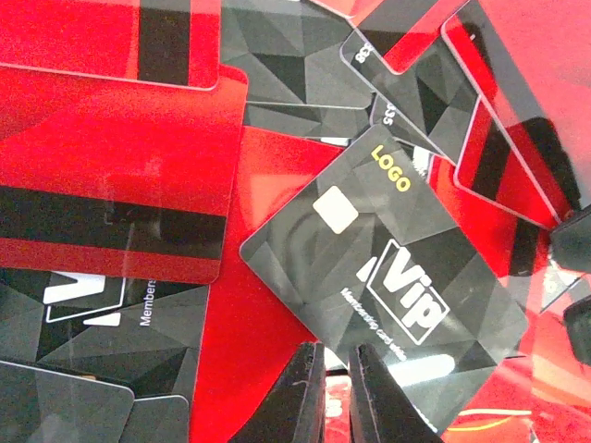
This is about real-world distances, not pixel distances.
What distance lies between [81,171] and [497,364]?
0.133 meters

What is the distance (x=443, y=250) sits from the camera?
0.391 feet

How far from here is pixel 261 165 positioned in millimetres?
104

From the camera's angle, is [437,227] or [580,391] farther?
[580,391]

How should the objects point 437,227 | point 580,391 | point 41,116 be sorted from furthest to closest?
1. point 580,391
2. point 437,227
3. point 41,116

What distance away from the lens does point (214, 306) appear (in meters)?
0.103

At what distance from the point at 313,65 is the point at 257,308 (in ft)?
0.217

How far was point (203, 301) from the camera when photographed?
0.336ft

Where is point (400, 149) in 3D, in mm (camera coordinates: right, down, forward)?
(31, -21, 114)

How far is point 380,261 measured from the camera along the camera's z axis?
11.4cm

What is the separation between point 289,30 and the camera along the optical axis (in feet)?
0.344

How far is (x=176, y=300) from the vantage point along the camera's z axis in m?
0.101

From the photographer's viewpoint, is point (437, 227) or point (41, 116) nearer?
point (41, 116)

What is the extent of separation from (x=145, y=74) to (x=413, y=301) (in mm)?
93

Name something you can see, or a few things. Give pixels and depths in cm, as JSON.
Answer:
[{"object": "black VIP card", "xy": [390, 267], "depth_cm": 11.5}]

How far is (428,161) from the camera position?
0.383 feet

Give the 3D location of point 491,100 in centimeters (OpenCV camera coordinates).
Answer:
(6.2, -3.9, 12.2)

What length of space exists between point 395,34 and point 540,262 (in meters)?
0.090
